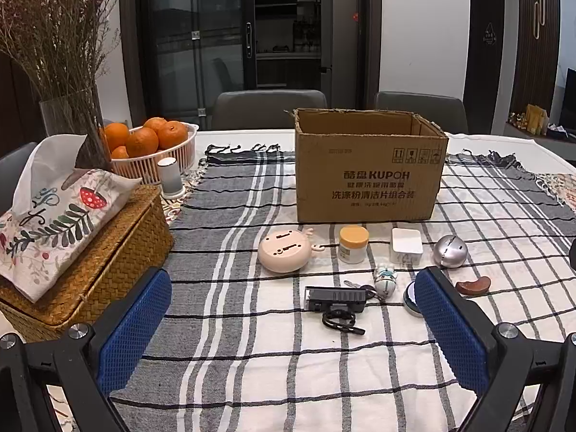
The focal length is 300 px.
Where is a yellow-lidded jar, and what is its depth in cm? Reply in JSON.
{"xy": [352, 243], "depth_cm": 37.3}
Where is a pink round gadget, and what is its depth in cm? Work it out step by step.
Pixel: (286, 251)
Endpoints: (257, 253), (324, 249)
Size in the image = sqrt((324 - 257)^2 + (253 - 249)^2) = 67 px
Real size ≈ 8.6 cm
Distance from the camera = focal length * real size / size in the image = 300 * 8.6 / 67 = 38.5 cm
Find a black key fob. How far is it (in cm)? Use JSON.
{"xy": [334, 298], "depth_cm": 30.7}
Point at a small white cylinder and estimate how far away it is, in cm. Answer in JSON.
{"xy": [168, 175], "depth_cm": 52.7}
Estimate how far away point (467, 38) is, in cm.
142.6
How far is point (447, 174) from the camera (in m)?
0.62
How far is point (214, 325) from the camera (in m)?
0.30
